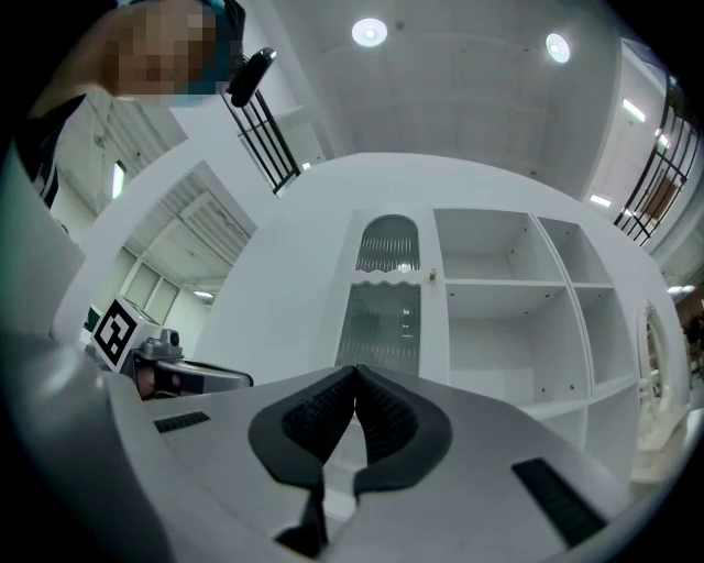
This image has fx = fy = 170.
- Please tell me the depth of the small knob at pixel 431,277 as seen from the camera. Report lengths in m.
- 0.392 metres
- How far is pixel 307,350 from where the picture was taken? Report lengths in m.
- 0.679 metres
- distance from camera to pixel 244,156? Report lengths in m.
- 1.196 metres
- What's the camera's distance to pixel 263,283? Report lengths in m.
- 1.010 metres
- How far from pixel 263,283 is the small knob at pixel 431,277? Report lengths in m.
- 1.002 metres
